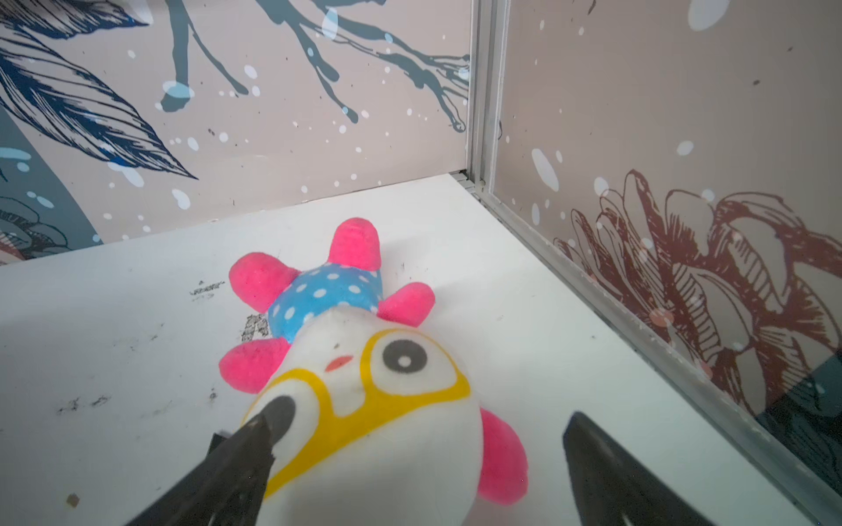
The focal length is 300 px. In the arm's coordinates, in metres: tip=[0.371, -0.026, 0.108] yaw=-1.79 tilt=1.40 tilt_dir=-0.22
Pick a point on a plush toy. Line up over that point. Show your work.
Plush toy: pixel (390, 450)
Going straight down, the gripper lands at: (418, 459)
Offset right in the picture ≈ -0.010 m
Offset up in the picture ≈ 0.002 m
Picture right, in the arm's axes = (cos(yaw), sin(yaw)) = (cos(-1.79), sin(-1.79)) = (-0.217, -0.976)
Picture up, in the arm's axes = (-sin(yaw), cos(yaw)) = (0.976, -0.217)
Move = offset right × picture right + offset up × picture up = -0.010 × (-0.217, -0.976) + 0.002 × (0.976, -0.217) = (0.004, 0.009) m
Goal = tip + move = (0.371, -0.026) + (0.004, 0.009) = (0.375, -0.017) m
Length of the move = √(0.004² + 0.009²) = 0.010 m
Already lined up (within 0.02 m)? 0.010 < 0.02, so yes
